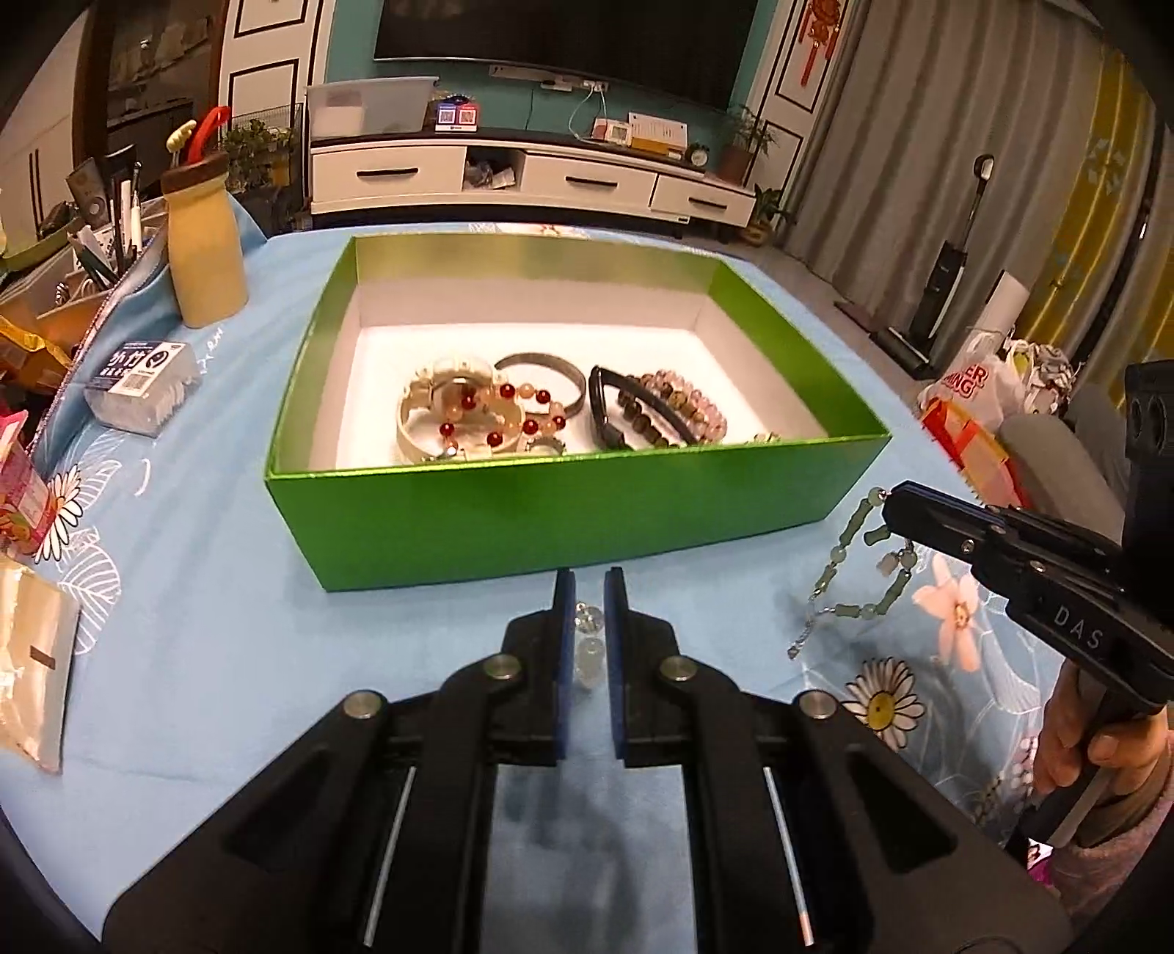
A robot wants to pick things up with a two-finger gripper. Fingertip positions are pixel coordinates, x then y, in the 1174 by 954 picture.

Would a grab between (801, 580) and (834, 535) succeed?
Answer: Yes

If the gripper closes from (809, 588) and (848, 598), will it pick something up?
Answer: No

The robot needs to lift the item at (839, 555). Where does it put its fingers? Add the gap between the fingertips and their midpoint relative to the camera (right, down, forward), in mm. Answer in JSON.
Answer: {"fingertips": [[806, 557], [844, 568]], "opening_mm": 24, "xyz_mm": [114, 46, 190]}

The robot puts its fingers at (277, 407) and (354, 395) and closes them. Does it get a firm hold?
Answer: Yes

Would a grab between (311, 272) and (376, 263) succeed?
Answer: No

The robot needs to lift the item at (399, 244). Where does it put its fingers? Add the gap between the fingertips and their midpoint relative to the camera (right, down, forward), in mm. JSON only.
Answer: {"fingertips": [[280, 372], [371, 359]], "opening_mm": 48, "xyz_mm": [-128, -49, 190]}

